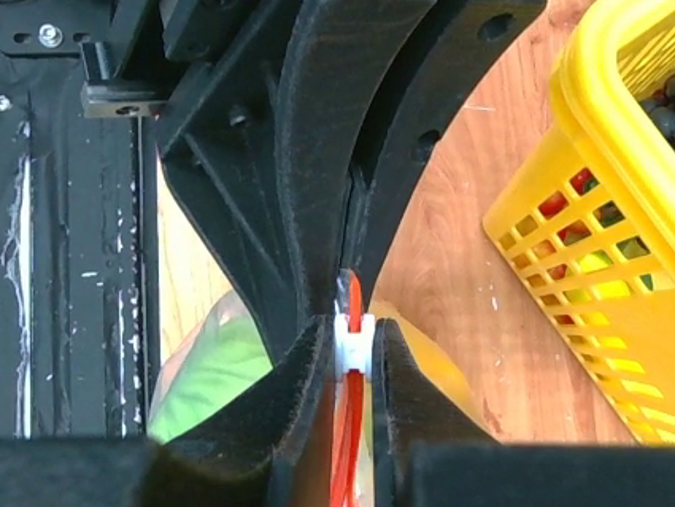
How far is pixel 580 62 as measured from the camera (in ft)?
0.536

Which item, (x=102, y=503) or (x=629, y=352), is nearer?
(x=102, y=503)

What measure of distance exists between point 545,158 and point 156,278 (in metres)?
0.251

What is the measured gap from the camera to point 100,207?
39.3 cm

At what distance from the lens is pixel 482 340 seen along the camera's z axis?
1.294 feet

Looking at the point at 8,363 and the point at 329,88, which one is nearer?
the point at 329,88

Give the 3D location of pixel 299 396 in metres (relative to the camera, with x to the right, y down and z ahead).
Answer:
(-0.006, 0.022, 0.095)

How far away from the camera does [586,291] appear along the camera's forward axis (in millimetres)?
289

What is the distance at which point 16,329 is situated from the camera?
38.0cm

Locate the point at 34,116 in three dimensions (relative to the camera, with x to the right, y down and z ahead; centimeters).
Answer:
(-18.8, -8.5, 39.5)

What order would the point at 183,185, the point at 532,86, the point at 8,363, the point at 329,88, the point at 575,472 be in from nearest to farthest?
the point at 575,472 < the point at 329,88 < the point at 183,185 < the point at 8,363 < the point at 532,86

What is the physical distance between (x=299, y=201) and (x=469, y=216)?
0.288 metres

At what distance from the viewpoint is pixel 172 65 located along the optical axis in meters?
0.160

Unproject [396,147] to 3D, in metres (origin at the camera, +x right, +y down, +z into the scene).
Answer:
(0.013, -0.023, 0.136)

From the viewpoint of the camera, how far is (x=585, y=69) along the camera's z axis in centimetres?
16.3

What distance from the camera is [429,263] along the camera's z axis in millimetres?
399

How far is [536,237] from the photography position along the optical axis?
1.007ft

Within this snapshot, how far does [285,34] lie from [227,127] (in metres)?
0.045

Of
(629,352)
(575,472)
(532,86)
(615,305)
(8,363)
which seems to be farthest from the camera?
(532,86)

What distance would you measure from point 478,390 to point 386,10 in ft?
1.072

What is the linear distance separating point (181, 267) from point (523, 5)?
31.3 centimetres

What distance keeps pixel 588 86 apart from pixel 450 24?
7.1 cm
